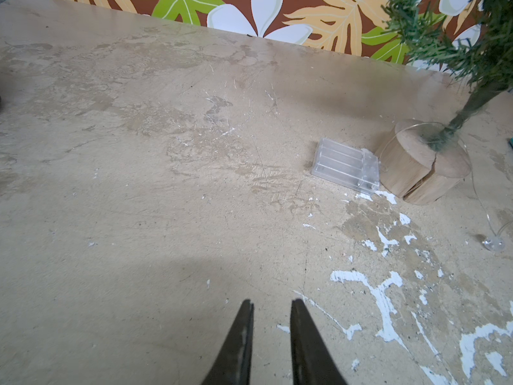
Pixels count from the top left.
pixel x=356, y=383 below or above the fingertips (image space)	below
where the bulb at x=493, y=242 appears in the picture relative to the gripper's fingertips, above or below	above
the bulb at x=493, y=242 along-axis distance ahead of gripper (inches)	5.5
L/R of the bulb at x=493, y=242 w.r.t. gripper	right
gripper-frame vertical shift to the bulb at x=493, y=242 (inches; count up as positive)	-3.1
